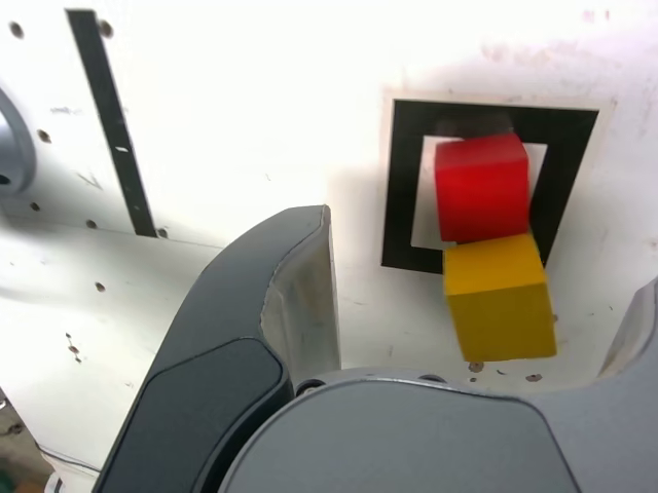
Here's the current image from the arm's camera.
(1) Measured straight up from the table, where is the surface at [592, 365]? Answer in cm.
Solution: Its height is 0.0 centimetres.
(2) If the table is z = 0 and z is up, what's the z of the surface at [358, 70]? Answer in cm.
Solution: It's 0.0 centimetres up.
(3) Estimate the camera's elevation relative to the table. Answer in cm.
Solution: It's 22.0 centimetres up.
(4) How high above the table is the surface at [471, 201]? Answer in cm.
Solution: It's 4.3 centimetres up.
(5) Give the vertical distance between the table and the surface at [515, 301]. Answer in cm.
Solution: It's 7.8 centimetres up.
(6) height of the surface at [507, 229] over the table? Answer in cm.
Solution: Its height is 4.2 centimetres.
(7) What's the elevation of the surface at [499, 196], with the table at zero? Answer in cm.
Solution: It's 4.2 centimetres up.
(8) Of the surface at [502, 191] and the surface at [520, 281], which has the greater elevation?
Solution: It's the surface at [520, 281].
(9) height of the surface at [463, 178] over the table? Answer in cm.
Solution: Its height is 4.2 centimetres.
